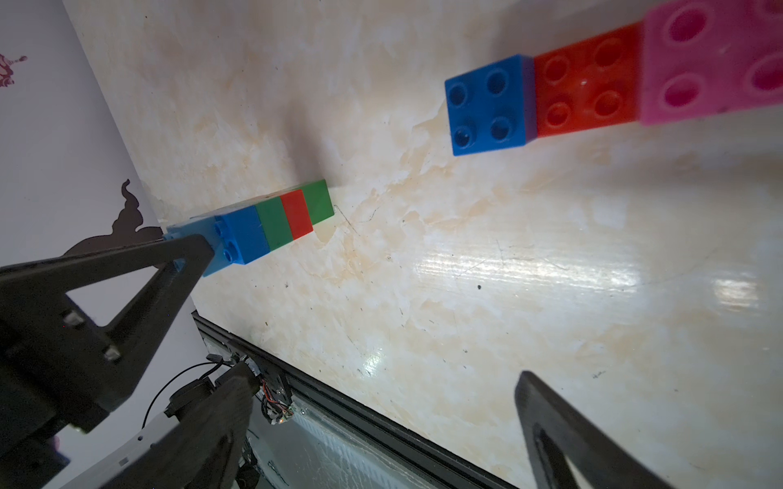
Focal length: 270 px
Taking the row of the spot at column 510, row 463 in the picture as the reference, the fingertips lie above it.
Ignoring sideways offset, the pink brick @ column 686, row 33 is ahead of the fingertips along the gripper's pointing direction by 32 mm.
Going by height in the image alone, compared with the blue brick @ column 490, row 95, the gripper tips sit lower.
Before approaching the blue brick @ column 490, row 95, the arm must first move 42 mm right and 86 mm up.
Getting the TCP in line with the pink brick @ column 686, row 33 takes 86 mm right and 101 mm up.
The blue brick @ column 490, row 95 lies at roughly 108 mm from the camera.
